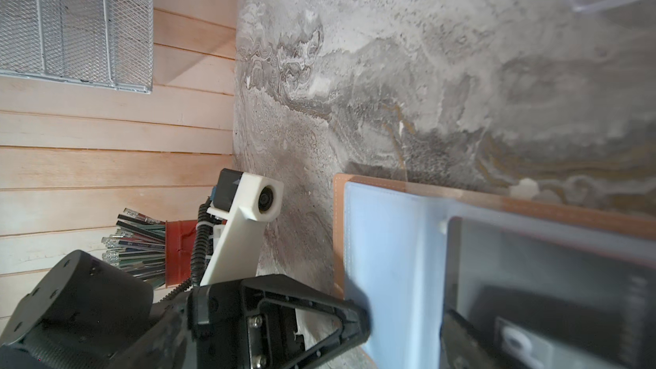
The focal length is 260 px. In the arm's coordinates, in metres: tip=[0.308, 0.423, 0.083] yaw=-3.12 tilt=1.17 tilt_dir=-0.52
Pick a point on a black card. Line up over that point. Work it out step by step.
Black card: at (544, 271)
Where the gripper would land: (419, 295)
Gap right in the image ≈ 0.043 m
Gap up in the image ≈ 0.020 m
Image right, in the arm's axes = (cos(yaw), sin(yaw)) = (cos(-3.12), sin(-3.12)) = (-1.000, -0.022)
Image up, in the arm's axes = (-sin(yaw), cos(yaw)) = (0.022, -1.000)
Move = gap right × image right + gap up × image up = 0.043 × (-1.000, -0.022) + 0.020 × (0.022, -1.000) = (-0.043, -0.021) m
Goal = tip + move = (0.308, 0.423) + (-0.043, -0.021) = (0.265, 0.402) m
Distance to move = √((-0.043)² + (-0.021)²) = 0.048 m
Lined up already (within 0.02 m)? 0.048 ≥ 0.02, so no
